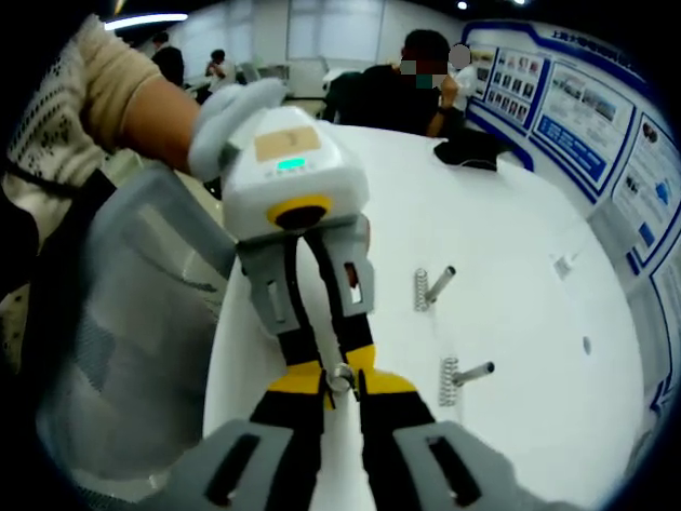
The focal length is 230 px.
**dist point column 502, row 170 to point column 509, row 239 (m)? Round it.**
0.40 metres

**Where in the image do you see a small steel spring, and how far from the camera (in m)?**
column 339, row 375, 0.12 metres

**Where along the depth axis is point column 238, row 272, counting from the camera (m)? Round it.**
0.26 metres

